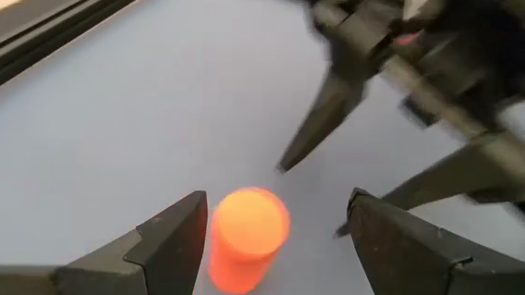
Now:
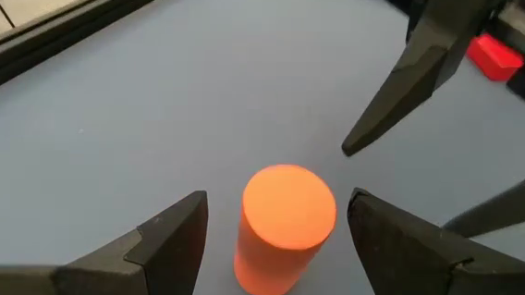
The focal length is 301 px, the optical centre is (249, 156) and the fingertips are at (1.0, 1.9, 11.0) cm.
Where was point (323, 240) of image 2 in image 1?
[278, 248]
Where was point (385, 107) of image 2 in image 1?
[307, 135]
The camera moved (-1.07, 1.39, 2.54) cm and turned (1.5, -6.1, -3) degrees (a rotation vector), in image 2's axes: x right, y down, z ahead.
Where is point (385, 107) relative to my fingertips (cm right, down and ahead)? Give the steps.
Same point in image 1: (307, 135)
Lens distortion: small
With the camera's turn undone = (307, 135) rotated by (-1.5, 6.1, 3) degrees = (342, 146)
Disparity in x = 342 - 385 = -43 px
Pixels from centre = 342 - 249 = 93 px
Depth = (focal length * move right - pixels from centre * move ahead) / disparity = (301 * (-1.07) - 93 * 2.54) / (-43) = (-322.07 - 236.22) / (-43) = -558.29 / (-43) = 13.0 cm
Right of the camera = (x - centre x) * depth / focal length = (385 - 249) * 13.0 / 301 = 5.9 cm
Down from the camera = (y - centre y) * depth / focal length = (107 - 156) * 13.0 / 301 = -2.1 cm
Offset = (right, down, depth) - fingertips = (5.9, -2.1, 13.0) - (1.0, 1.9, 11.0) = (4.9, -4.0, 2.0) cm
Between the fingers? no
